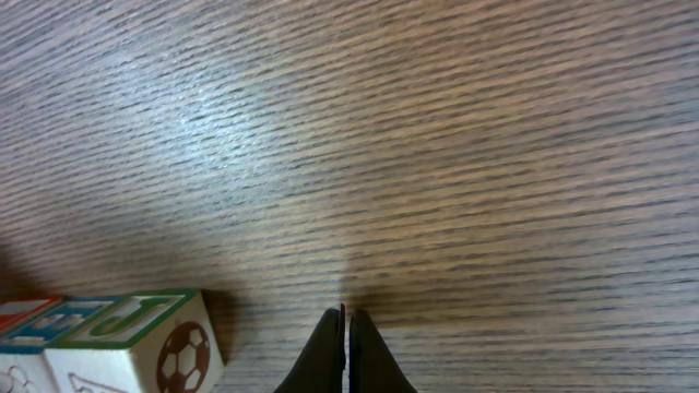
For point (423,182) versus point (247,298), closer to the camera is point (423,182).
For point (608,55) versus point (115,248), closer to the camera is point (608,55).
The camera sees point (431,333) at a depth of 10 centimeters.
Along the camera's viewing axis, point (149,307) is 11 centimeters out.
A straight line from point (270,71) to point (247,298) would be 7 centimeters long.
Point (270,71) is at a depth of 9 centimeters.
